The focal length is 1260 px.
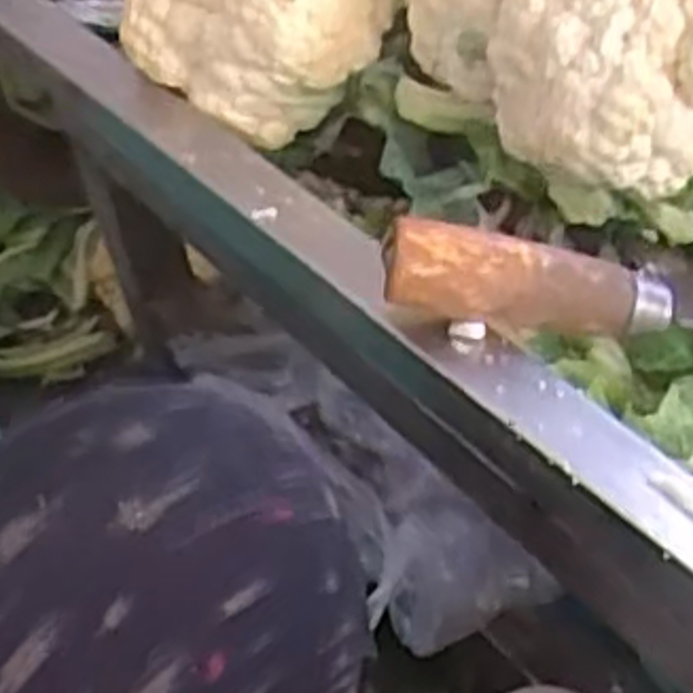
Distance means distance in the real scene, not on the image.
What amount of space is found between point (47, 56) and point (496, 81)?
10.52 inches

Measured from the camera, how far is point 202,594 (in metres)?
0.355

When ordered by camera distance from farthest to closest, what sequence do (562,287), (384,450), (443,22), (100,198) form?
(100,198) → (384,450) → (443,22) → (562,287)

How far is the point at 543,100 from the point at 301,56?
112 millimetres

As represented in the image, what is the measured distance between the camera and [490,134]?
0.493 metres

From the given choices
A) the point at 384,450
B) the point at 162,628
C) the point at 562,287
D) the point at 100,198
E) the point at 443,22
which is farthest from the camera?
the point at 100,198

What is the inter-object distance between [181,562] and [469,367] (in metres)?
0.131

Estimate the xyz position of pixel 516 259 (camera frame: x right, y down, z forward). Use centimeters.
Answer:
(5.6, -2.9, 41.4)

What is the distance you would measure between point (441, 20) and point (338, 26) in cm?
4.7

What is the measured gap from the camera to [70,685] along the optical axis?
1.119ft

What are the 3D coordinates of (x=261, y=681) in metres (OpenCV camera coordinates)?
(-0.024, 0.095, 0.358)

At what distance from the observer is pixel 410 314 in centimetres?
44.5

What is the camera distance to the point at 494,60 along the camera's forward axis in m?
0.475

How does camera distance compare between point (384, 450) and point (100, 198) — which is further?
point (100, 198)

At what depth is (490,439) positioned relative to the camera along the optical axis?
1.416ft

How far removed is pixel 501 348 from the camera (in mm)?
435

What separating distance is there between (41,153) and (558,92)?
4.088ft

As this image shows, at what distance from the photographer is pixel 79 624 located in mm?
344

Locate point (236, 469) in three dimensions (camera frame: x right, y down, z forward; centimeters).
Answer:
(-3.2, 3.6, 37.7)

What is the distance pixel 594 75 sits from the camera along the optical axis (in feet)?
1.482

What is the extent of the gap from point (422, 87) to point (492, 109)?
1.31 inches

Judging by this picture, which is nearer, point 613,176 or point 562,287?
point 562,287
